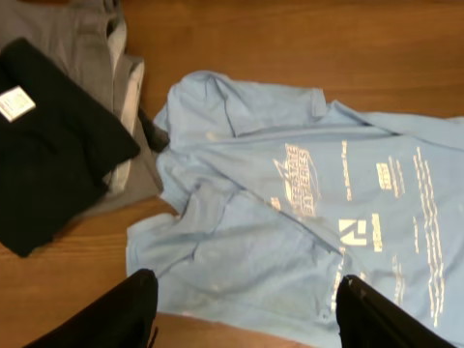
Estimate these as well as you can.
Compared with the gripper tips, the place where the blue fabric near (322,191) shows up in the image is higher.
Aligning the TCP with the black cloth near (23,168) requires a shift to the left.
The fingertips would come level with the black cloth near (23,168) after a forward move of 0.253 m.
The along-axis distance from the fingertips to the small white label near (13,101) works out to 0.285 m.
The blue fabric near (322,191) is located 0.397 m from the end effector's fingertips.
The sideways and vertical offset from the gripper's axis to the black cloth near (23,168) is 0.260 m left and 0.079 m down.
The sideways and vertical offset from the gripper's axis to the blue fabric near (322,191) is 0.110 m right and 0.161 m down.
